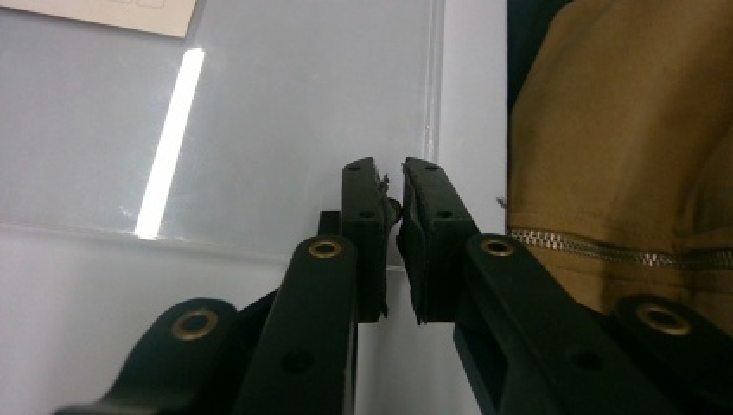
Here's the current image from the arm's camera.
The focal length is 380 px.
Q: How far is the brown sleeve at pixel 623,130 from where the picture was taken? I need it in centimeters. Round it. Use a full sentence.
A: The camera depth at the brown sleeve at pixel 623,130 is 16 centimetres.
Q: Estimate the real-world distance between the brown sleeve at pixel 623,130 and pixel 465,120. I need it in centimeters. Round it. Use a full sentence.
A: Measured in 3D, the distance from the brown sleeve at pixel 623,130 to pixel 465,120 is 8 centimetres.
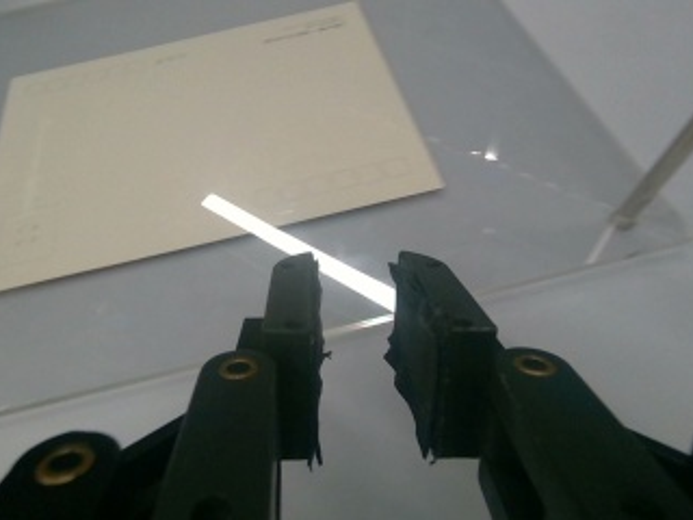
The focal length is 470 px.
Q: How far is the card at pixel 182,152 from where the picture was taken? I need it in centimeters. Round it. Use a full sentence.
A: The camera depth at the card at pixel 182,152 is 20 centimetres.
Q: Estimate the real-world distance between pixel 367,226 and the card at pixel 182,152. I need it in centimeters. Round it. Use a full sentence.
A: Measured in 3D, the distance from pixel 367,226 to the card at pixel 182,152 is 9 centimetres.
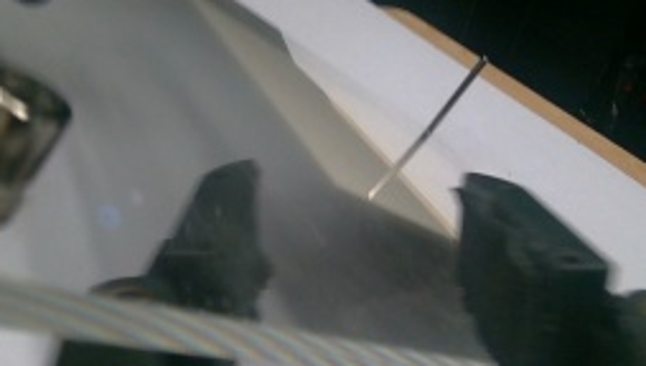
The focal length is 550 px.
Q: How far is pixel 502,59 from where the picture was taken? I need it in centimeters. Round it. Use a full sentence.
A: The camera depth at pixel 502,59 is 158 centimetres.
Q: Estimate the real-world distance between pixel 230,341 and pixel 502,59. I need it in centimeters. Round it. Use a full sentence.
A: Measured in 3D, the distance from pixel 230,341 to pixel 502,59 is 164 centimetres.
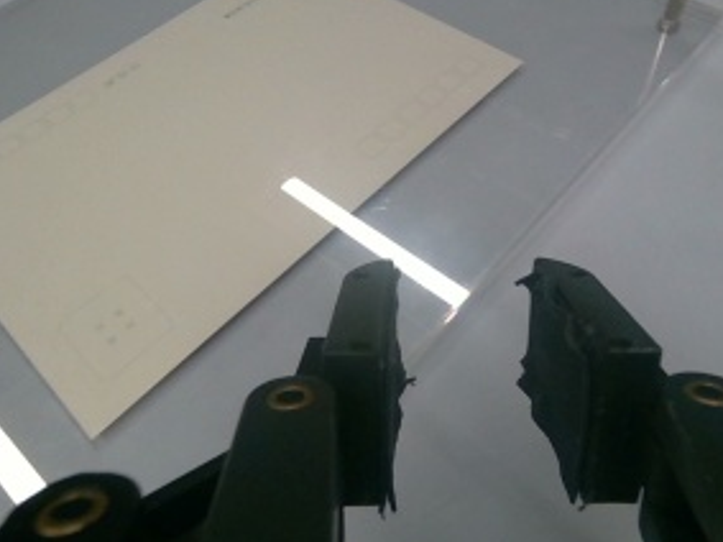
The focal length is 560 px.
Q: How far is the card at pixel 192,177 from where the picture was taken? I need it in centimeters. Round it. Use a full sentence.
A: The camera depth at the card at pixel 192,177 is 20 centimetres.
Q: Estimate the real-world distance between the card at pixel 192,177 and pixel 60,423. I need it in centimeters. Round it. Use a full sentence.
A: Measured in 3D, the distance from the card at pixel 192,177 to pixel 60,423 is 9 centimetres.
